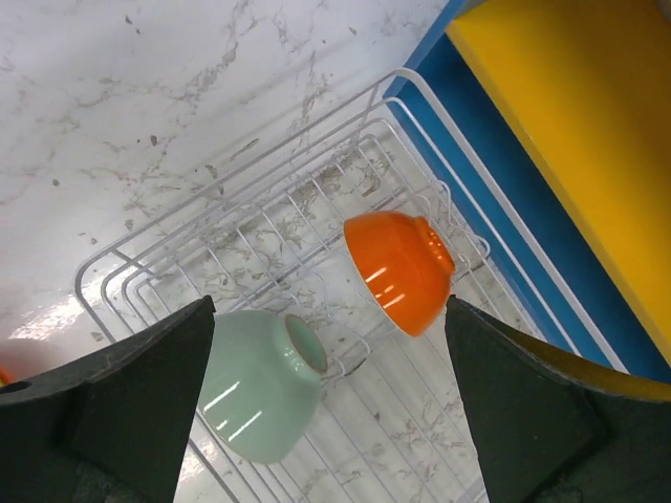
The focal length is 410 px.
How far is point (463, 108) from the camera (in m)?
0.462
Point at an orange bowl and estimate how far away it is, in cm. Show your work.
Location: (398, 270)
Edge pixels: (373, 213), (437, 315)
Size in the image = √((437 − 373)² + (315 − 213)²) = 120 px
Physical size ≈ 9.8 cm
Distance from the camera = focal length × physical size / size in the image = 410 × 9.8 / 120 = 33.5 cm
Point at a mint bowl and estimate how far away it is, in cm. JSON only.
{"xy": [257, 390], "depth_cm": 27.0}
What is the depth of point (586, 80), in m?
0.341
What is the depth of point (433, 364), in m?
0.430
